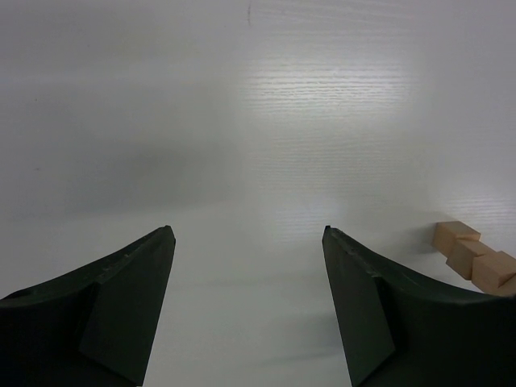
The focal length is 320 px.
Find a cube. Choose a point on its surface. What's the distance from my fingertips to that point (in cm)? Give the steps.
Where the fingertips would meet: at (246, 233), depth ≈ 14.9 cm
Cube: at (448, 231), depth ≈ 32.9 cm
Forward = object depth - fingertip depth = 32.9 - 14.9 = 18.0 cm
Right of the fingertips ≈ 20.4 cm
Down from the fingertips ≈ 2.1 cm
Straight-line distance = √(forward² + right² + down²) = √(18.0² + 20.4² + 2.1²) = 27.3 cm
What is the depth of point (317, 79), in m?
0.269
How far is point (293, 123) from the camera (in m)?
0.280
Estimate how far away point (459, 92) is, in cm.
29.4
